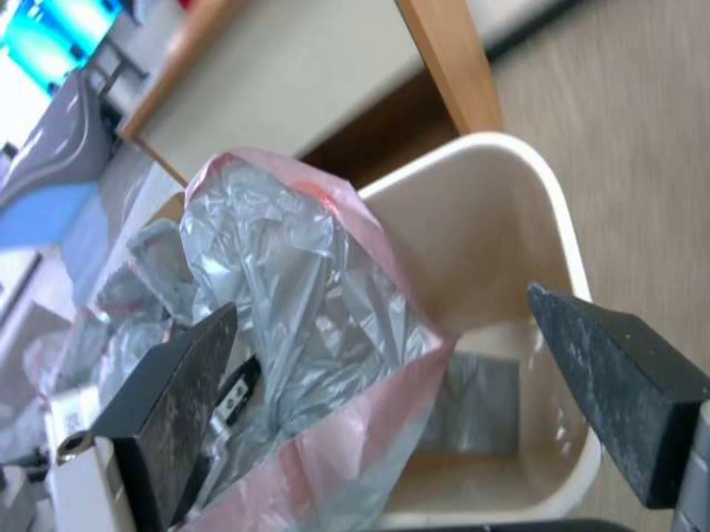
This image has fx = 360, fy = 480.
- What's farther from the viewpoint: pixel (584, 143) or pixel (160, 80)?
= pixel (584, 143)
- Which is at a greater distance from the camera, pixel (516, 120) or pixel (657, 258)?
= pixel (516, 120)
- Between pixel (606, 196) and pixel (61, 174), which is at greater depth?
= pixel (61, 174)
